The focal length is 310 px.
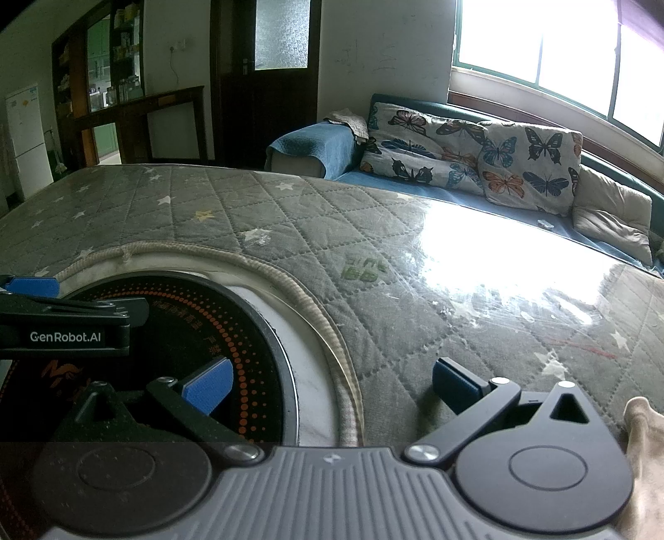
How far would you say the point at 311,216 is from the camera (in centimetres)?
28.5

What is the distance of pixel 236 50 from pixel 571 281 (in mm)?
2490

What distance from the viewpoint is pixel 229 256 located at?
0.23 meters

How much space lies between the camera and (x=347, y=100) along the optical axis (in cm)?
155.7

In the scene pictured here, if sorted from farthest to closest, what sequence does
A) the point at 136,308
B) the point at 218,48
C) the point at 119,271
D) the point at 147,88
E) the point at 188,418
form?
the point at 147,88, the point at 218,48, the point at 119,271, the point at 136,308, the point at 188,418

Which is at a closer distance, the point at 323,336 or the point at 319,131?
the point at 323,336

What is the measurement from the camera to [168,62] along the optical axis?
5.505 ft

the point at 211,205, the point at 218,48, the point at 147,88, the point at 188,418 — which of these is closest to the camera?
the point at 188,418

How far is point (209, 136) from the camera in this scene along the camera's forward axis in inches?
79.53

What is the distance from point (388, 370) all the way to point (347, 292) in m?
0.07

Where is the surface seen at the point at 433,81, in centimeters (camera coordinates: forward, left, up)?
(134.9, -54.6, 112.1)

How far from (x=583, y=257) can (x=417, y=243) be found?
0.21 metres

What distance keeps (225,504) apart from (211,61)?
2420 mm

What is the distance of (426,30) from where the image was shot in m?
1.18

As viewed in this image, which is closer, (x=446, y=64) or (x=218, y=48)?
(x=446, y=64)

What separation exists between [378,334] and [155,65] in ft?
9.17

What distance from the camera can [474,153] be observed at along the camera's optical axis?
125.5 cm

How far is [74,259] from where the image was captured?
0.22 metres

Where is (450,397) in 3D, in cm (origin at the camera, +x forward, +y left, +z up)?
(12.3, -5.1, -4.8)

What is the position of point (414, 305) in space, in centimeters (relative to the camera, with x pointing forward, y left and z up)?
(19.6, -5.3, -1.1)

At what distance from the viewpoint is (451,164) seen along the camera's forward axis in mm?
1267

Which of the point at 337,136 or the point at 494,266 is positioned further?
the point at 337,136

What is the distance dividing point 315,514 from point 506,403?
0.06 meters
